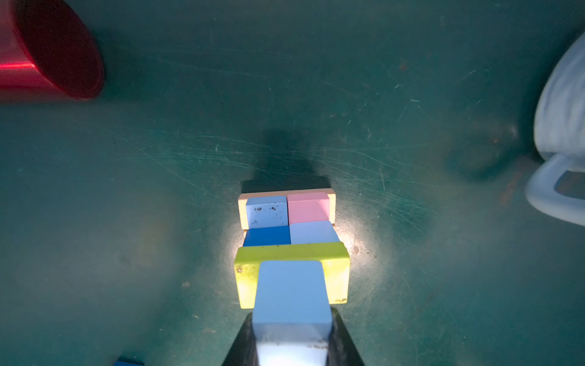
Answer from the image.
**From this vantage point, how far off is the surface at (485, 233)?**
190 mm

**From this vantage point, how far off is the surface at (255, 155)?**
159 mm

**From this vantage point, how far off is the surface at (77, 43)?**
118 mm

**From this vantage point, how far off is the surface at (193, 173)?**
162 mm

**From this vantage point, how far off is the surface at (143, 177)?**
162 mm

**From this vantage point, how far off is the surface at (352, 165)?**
164 mm

